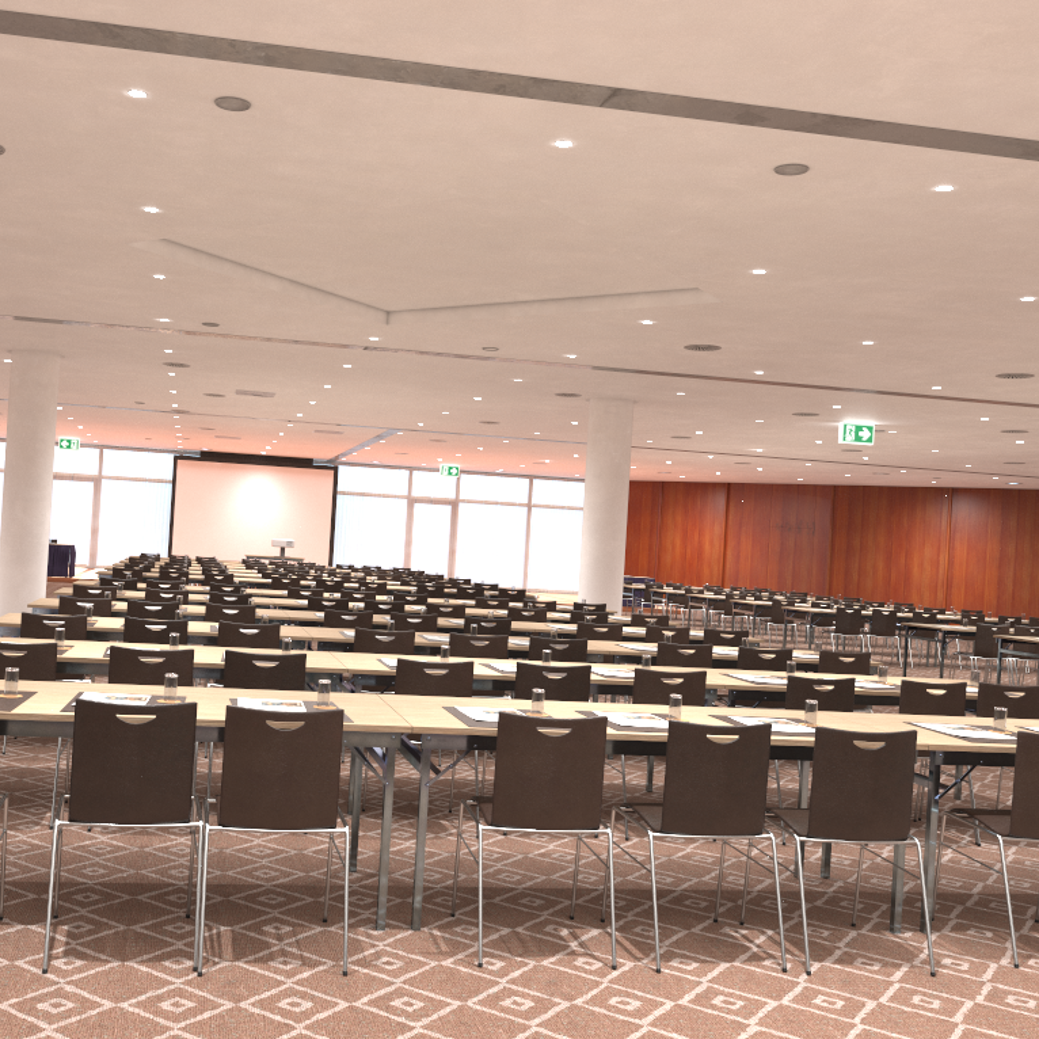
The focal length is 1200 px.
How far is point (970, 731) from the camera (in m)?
5.67
